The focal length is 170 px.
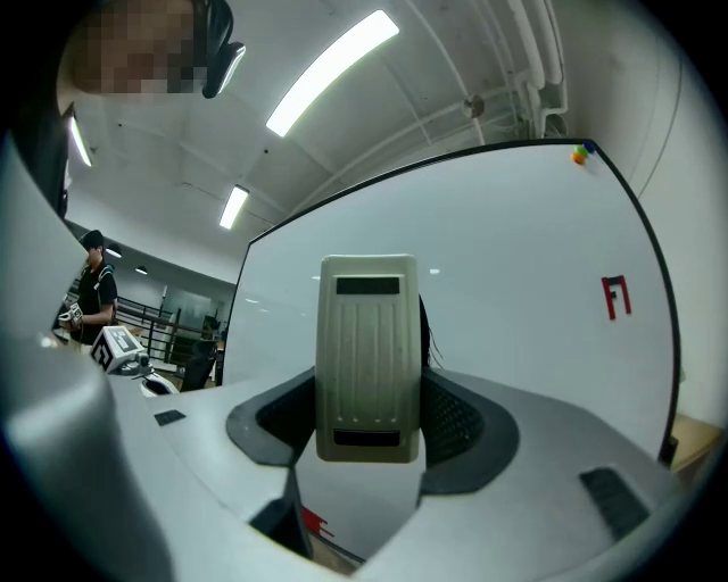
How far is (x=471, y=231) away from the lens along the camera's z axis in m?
0.238

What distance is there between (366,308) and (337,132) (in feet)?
8.812

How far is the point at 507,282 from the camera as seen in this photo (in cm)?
19.2

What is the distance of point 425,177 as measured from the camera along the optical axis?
0.318 meters

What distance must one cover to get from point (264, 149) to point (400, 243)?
3123 millimetres

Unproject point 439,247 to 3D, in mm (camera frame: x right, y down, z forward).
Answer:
(119, -61, 259)

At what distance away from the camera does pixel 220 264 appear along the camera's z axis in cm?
346.0

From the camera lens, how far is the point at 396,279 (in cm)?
8.7

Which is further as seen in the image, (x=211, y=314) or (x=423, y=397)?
(x=211, y=314)

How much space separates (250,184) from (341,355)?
3872mm

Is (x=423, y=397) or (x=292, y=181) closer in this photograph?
(x=423, y=397)

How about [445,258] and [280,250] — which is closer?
[445,258]

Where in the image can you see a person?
(96, 291)

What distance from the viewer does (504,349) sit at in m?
0.171

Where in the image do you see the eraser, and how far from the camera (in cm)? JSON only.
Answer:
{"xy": [366, 356], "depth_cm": 7.9}

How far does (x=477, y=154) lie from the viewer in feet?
0.883

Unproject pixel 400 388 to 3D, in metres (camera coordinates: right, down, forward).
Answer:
(0.017, 0.050, 0.075)

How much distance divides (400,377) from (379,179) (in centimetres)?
44.0

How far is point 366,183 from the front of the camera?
1.336 ft
